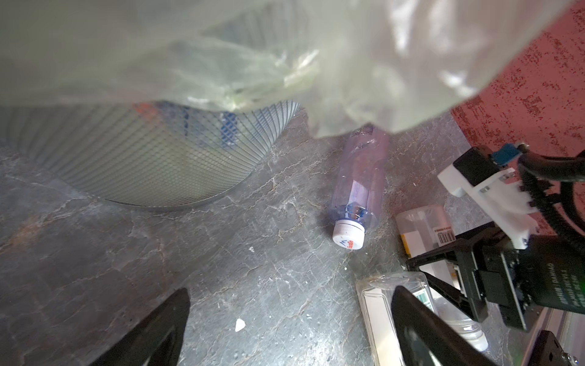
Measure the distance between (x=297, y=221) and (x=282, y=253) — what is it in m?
0.037

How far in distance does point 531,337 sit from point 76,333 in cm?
58.0

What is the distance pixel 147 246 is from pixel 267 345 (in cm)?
13.1

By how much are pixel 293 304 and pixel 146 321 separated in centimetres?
15.6

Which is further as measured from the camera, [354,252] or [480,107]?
[480,107]

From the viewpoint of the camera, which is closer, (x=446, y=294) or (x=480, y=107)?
(x=446, y=294)

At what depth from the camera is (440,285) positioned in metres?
0.224

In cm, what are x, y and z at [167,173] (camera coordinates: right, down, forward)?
(-7.0, -0.4, 11.8)

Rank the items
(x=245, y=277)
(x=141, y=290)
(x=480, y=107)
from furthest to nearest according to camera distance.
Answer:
1. (x=480, y=107)
2. (x=245, y=277)
3. (x=141, y=290)

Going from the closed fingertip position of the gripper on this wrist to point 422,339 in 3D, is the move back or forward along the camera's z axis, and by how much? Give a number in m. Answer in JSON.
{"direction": "back", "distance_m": 0.020}

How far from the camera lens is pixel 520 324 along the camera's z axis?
0.166 meters

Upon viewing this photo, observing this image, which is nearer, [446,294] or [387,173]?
[446,294]

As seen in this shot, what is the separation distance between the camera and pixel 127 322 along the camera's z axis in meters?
0.152

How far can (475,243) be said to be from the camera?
19.0 centimetres

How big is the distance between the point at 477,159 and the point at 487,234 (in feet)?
0.231

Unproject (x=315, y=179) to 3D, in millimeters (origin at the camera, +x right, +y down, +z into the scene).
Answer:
(33, -3, 268)

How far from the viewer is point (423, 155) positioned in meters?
0.392

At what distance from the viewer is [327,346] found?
0.202 m

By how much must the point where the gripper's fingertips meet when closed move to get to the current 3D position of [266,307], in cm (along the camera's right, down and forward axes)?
(-2.2, 5.9, 9.8)

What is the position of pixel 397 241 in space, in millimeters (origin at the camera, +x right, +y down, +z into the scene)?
(151, 78, 288)

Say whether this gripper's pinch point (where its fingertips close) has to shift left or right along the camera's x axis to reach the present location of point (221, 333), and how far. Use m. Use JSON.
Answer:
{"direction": "left", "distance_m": 0.057}

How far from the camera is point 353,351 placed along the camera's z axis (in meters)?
0.210

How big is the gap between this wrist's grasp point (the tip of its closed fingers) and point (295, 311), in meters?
0.127

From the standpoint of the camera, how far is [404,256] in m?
0.283

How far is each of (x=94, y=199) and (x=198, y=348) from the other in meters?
0.141

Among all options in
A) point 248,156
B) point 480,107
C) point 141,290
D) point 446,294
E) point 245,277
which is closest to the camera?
point 248,156

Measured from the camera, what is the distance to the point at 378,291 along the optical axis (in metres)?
0.241
